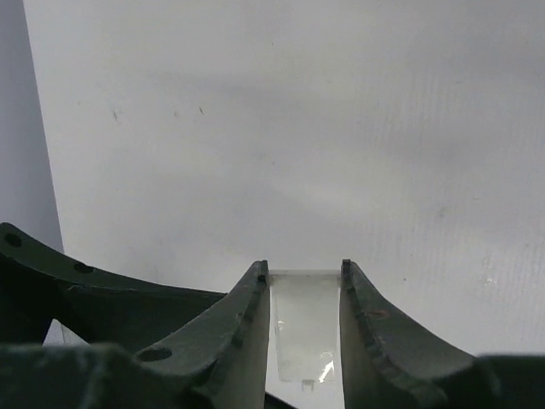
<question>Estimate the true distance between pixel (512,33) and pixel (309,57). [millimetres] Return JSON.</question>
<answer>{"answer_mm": 136}</answer>
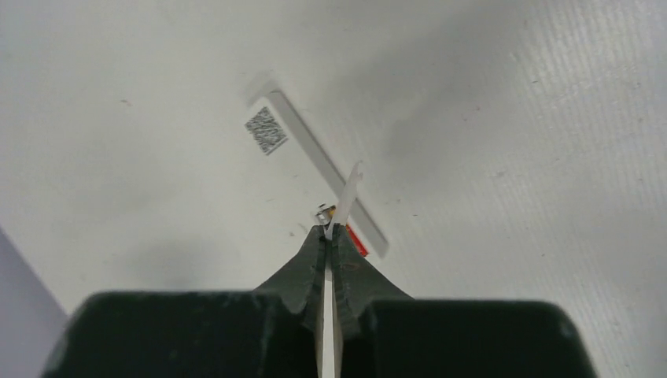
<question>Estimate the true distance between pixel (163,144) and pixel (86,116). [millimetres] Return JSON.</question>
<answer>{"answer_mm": 111}</answer>
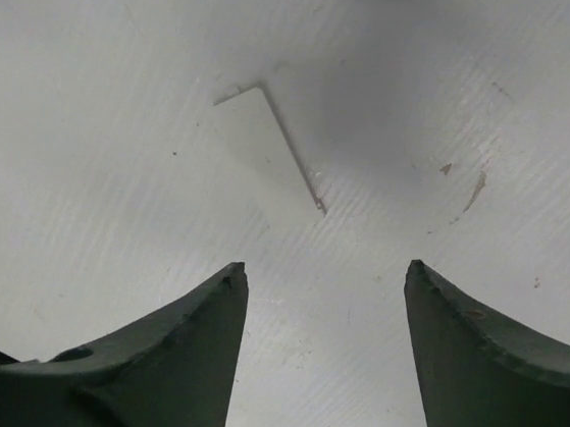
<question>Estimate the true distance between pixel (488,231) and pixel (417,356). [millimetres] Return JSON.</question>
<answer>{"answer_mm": 81}</answer>
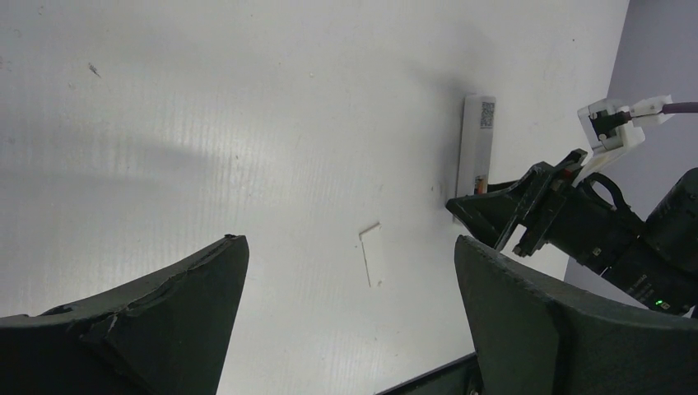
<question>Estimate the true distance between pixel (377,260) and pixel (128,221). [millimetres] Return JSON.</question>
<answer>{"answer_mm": 216}</answer>
